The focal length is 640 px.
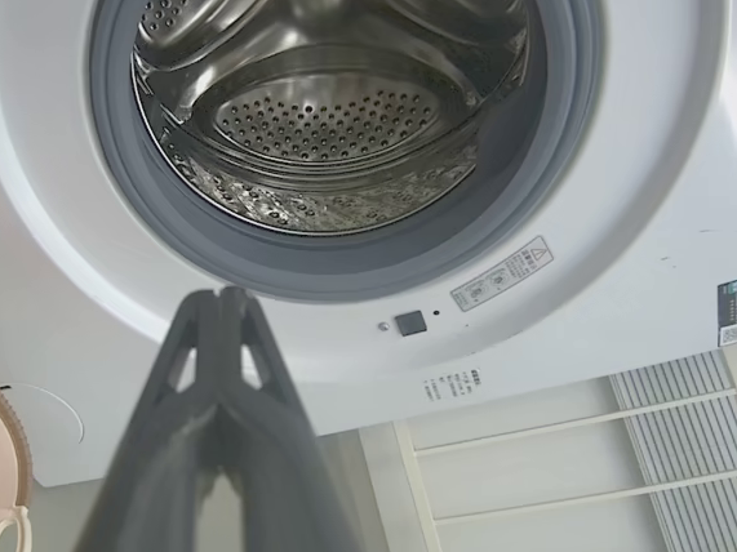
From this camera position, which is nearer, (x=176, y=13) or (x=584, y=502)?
(x=176, y=13)

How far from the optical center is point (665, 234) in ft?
1.67

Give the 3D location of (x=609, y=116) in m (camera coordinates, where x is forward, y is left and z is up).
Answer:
(0.466, -0.158, 0.107)

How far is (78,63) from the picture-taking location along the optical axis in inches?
16.32

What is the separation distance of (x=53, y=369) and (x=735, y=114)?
57.0cm

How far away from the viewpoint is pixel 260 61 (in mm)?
791

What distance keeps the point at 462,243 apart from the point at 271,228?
160 millimetres

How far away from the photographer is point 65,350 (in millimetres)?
543

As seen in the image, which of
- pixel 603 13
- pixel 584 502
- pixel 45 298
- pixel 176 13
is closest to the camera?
pixel 603 13

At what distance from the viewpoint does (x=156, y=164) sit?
477 mm

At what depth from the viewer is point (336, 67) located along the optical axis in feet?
2.61

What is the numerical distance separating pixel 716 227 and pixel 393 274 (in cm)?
23.0

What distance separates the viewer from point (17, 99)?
42.1cm

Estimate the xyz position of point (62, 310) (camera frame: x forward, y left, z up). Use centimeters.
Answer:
(51.5, 26.6, -3.1)

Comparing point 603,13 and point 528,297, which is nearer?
point 603,13

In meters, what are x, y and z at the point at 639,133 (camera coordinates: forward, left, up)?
(0.473, -0.178, 0.096)

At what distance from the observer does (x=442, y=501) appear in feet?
7.08

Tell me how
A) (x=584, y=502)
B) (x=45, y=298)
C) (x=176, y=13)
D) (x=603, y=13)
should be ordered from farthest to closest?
(x=584, y=502), (x=176, y=13), (x=45, y=298), (x=603, y=13)

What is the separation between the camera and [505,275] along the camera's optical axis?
543 millimetres

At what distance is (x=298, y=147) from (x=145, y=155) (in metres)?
0.39

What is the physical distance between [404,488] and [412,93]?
5.470 feet

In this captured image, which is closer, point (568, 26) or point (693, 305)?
point (568, 26)

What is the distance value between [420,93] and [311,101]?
133mm
